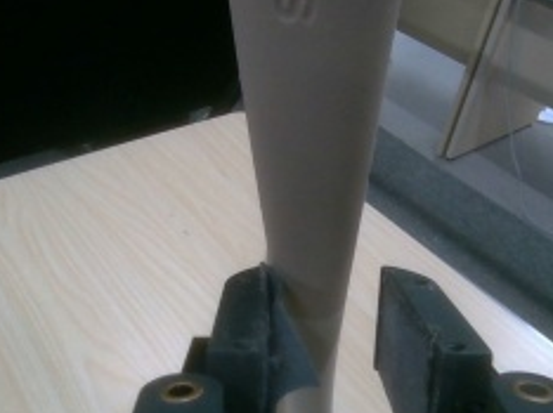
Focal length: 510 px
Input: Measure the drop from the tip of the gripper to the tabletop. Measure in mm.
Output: 289mm.
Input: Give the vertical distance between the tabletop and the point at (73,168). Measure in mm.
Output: 0mm.
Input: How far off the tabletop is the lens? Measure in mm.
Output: 375mm.
